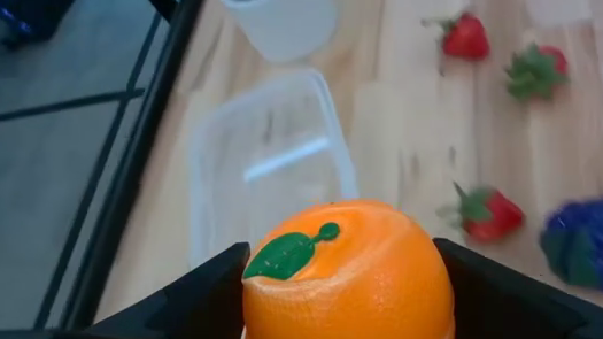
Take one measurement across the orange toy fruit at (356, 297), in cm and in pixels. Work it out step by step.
Real size ≈ 4.8 cm
Edge pixels: (242, 297), (454, 297)
Size in pixels = 454 - 242 = 212 px
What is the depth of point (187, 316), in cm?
6.4
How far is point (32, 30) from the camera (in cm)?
261.9
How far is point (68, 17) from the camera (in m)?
2.693
